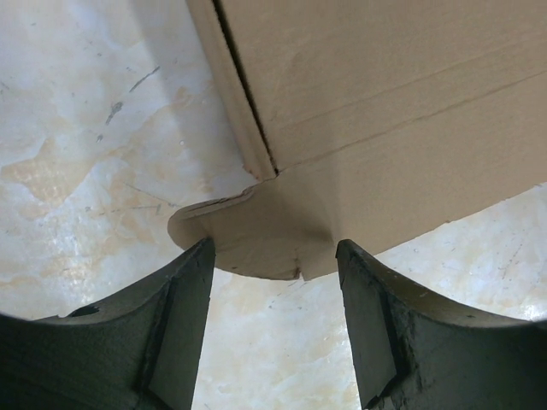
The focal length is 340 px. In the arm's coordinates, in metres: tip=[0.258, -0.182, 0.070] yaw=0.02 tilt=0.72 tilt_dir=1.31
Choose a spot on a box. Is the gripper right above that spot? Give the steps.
Box: pixel (385, 112)
Spot straight below the gripper: (279, 248)
Error right in the image ~ 0.041 m
Error up in the image ~ 0.058 m
Image right, in the arm's axes = (cos(yaw), sin(yaw)) = (cos(0.02), sin(0.02)) = (1.000, 0.020)
Image up, in the arm's axes = (-sin(yaw), cos(yaw)) = (-0.020, 1.000)
Move = error right * image right + error up * image up = 0.041 * (1.000, 0.020) + 0.058 * (-0.020, 1.000) = (0.040, 0.059) m
Target = tip + move = (0.258, -0.182) + (0.040, 0.059) = (0.298, -0.123) m
Distance to move = sqrt(0.040**2 + 0.059**2) = 0.071 m
Lined up (within 0.02 m)? 0.071 >= 0.02, so no
